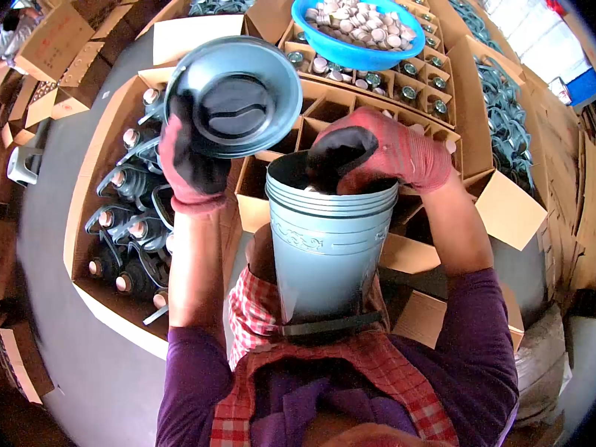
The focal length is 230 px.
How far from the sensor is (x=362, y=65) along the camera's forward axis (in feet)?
1.80

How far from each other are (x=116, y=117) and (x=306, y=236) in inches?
27.39

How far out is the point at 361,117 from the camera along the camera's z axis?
0.619 ft

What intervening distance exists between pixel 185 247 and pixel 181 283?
0.160 ft

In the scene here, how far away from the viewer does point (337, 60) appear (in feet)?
1.77

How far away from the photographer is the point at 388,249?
570 millimetres

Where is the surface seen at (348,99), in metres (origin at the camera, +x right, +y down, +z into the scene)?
(0.140, -0.338, 0.558)

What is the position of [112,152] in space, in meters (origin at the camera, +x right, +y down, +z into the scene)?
(-0.548, -0.216, 0.499)

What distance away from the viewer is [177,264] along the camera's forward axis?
25.2 centimetres

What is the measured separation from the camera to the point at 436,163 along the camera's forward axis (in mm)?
189

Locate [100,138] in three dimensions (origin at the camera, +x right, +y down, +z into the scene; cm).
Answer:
(-60.9, -27.0, 48.3)

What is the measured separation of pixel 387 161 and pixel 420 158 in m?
0.04

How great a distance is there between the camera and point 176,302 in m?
0.25

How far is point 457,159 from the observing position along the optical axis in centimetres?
54.4

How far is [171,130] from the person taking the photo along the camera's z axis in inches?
6.92
